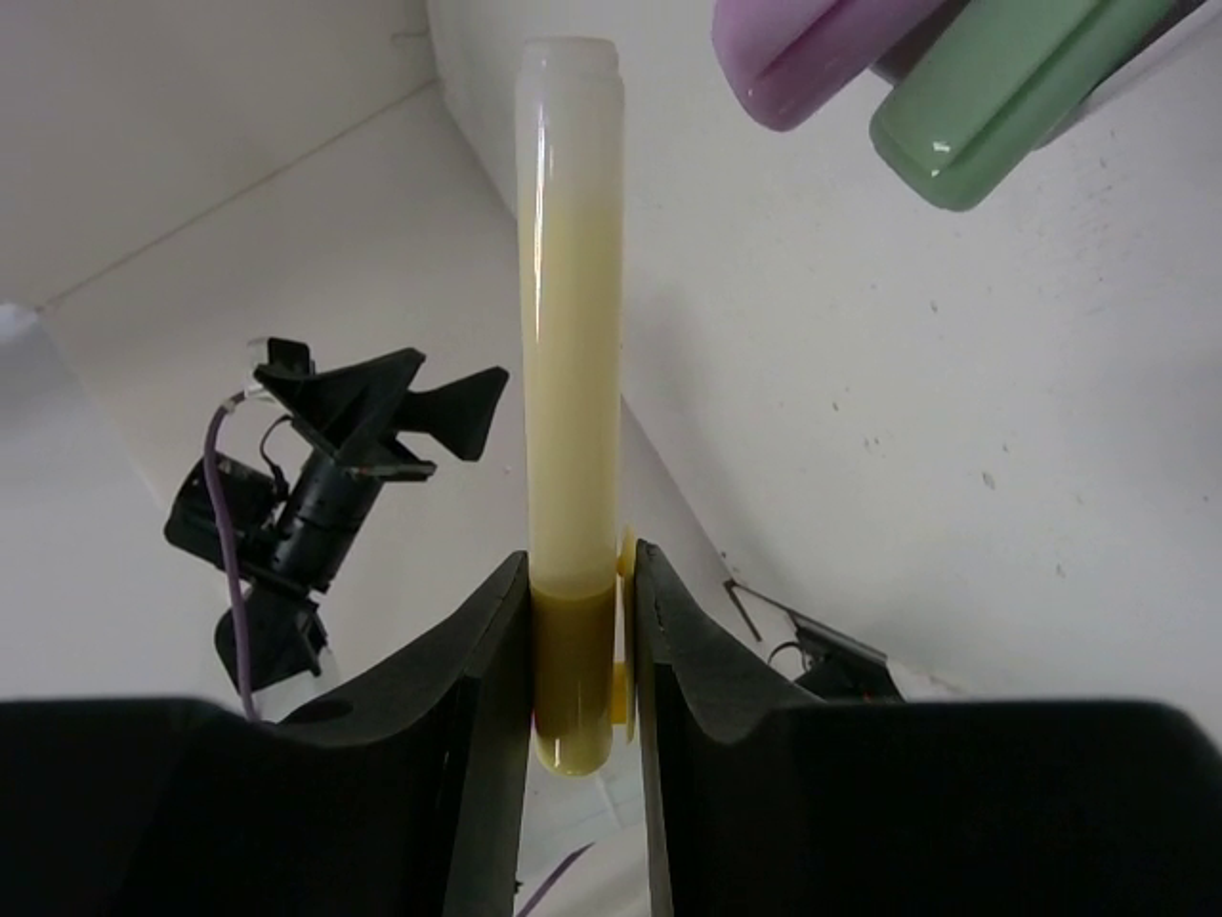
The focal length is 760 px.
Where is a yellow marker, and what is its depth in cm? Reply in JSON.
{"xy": [569, 90], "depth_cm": 8.9}
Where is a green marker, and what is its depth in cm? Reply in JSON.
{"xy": [1016, 65], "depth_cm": 10.5}
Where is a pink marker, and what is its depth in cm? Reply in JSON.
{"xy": [787, 52], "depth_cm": 11.0}
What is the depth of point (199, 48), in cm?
64.6
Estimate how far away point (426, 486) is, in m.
0.939
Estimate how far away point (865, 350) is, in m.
0.351
